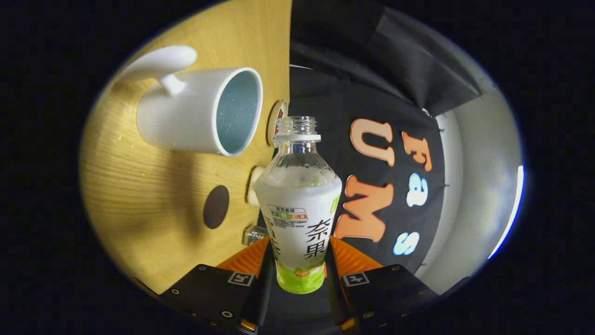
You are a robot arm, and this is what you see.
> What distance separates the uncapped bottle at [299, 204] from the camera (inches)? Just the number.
3.1
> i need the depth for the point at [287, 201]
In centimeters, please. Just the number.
7.8
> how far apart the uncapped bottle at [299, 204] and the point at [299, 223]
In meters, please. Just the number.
0.016
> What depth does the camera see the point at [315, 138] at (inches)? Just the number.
3.4
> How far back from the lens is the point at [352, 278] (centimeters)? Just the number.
6.3
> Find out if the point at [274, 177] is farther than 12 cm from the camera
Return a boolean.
false
